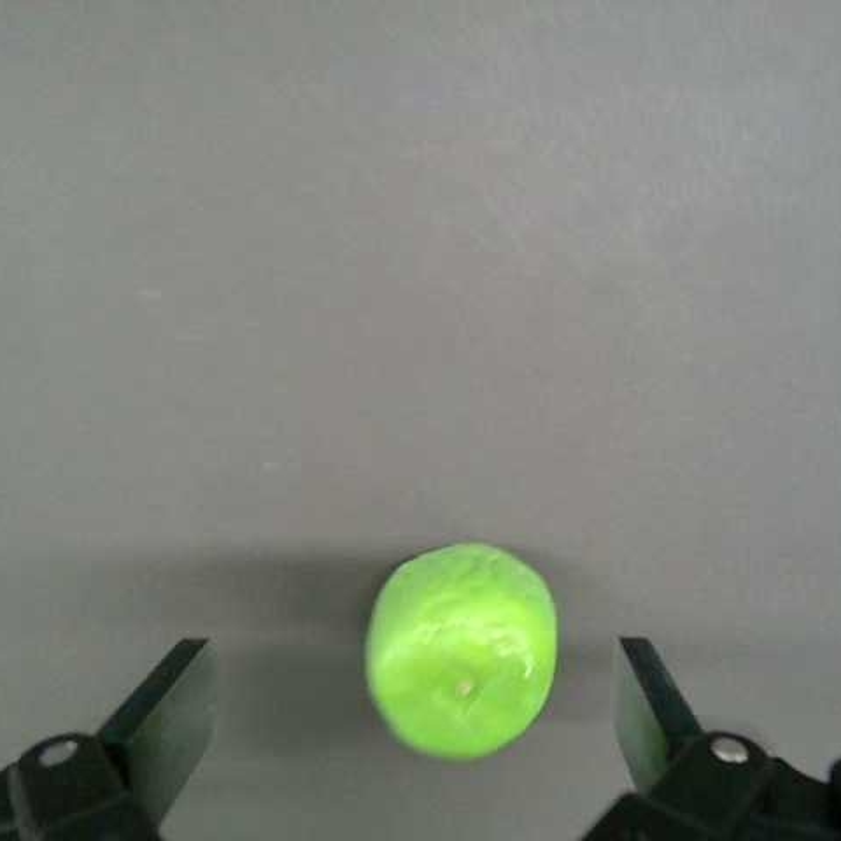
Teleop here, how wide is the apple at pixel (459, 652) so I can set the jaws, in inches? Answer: 2.6 inches.
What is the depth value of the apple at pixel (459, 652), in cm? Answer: 22.2 centimetres.
